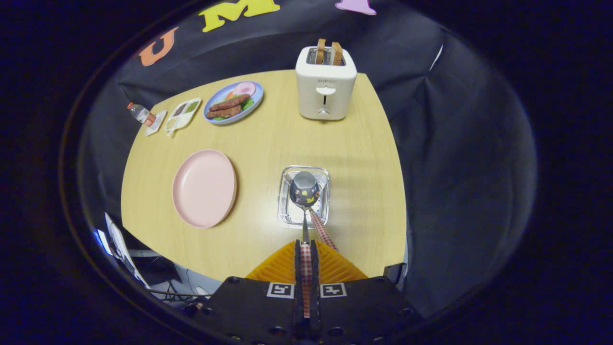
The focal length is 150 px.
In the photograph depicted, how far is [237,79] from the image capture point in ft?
1.447

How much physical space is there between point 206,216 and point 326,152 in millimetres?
333

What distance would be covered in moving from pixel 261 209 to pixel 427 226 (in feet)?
2.726

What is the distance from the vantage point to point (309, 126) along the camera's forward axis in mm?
375

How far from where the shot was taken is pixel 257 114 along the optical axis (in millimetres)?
389

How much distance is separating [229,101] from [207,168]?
0.233m

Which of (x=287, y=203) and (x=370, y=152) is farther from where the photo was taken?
(x=370, y=152)

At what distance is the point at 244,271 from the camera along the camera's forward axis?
0.816ft

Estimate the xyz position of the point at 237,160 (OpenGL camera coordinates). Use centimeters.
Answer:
(-17.7, 4.2, -34.0)

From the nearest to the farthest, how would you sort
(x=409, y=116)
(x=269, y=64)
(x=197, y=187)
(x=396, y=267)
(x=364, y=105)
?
(x=396, y=267) < (x=197, y=187) < (x=364, y=105) < (x=269, y=64) < (x=409, y=116)

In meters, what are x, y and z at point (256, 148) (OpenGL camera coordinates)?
(-0.131, 0.074, -0.352)

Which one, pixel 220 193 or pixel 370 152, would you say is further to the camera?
pixel 370 152

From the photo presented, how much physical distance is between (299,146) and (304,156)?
3.2cm

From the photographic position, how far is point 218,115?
354 mm

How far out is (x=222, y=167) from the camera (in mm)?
327

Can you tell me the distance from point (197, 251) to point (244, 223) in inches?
6.94

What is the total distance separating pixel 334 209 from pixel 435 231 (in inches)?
26.76

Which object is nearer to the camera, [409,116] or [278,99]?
[278,99]

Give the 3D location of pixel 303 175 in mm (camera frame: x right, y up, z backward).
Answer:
(-8, 0, -186)

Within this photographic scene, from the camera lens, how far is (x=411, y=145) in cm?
72.0

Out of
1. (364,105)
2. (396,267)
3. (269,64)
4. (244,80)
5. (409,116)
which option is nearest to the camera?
(396,267)

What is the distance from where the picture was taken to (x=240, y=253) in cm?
26.5

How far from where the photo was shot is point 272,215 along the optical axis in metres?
0.300
